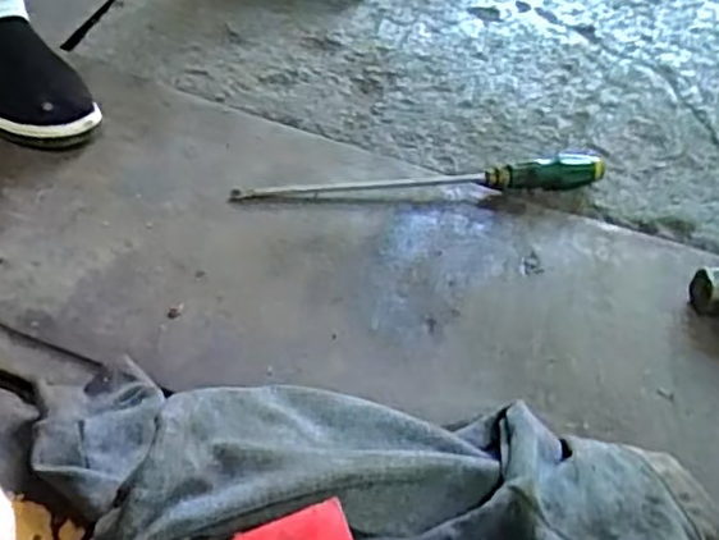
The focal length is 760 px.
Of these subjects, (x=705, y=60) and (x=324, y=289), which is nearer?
(x=324, y=289)

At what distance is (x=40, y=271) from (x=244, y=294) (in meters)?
0.180

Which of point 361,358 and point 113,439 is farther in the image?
point 361,358

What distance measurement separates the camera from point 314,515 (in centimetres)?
42.1

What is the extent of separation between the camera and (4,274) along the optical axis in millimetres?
657

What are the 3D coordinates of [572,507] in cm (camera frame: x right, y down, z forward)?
(13.1, 14.6, 46.9)

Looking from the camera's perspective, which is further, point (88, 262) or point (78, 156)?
point (78, 156)

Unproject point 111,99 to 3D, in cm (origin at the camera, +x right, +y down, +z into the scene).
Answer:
(-27.7, -19.1, 85.3)

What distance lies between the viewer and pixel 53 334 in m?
0.619

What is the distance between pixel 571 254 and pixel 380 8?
0.488 meters

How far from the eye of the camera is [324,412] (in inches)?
21.58

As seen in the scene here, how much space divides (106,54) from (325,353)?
53.0 cm

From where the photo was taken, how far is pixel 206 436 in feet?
1.610

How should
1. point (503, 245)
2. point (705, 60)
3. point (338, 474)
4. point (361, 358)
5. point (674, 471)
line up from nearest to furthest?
point (338, 474) < point (674, 471) < point (361, 358) < point (503, 245) < point (705, 60)

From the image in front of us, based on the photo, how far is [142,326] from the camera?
63.0 centimetres

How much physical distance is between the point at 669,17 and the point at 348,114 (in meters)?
0.507

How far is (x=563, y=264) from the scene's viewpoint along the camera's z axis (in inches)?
28.34

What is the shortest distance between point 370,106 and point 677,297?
39.8 cm

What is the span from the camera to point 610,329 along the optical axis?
2.188 feet

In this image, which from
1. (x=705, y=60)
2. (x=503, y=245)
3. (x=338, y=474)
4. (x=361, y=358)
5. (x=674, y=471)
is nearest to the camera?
(x=338, y=474)

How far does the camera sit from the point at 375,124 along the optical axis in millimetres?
862

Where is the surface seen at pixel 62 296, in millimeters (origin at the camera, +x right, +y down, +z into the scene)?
(-252, 22, 646)

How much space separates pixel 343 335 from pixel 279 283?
0.078 meters
